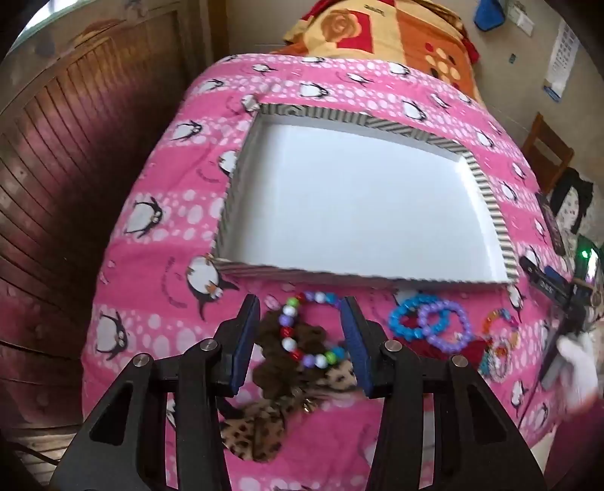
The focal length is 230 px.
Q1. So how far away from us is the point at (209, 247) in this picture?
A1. 20.9 centimeters.

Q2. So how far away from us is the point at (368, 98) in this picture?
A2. 34.4 centimeters.

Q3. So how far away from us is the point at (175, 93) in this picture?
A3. 44.5 centimeters.

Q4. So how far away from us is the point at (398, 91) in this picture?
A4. 35.7 centimeters.

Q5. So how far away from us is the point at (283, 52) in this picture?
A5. 44.9 centimeters.

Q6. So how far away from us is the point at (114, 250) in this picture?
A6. 19.7 centimeters.

